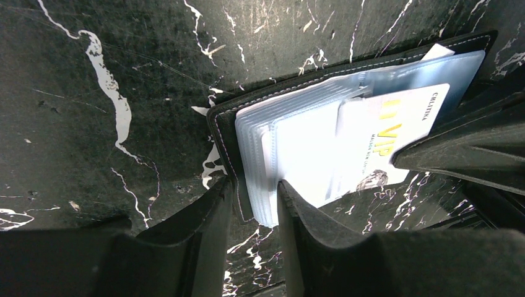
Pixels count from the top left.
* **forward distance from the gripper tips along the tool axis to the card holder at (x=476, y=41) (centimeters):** 5.3
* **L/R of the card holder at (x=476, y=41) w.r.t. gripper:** right
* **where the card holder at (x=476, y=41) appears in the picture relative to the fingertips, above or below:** above
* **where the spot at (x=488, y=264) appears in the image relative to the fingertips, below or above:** below
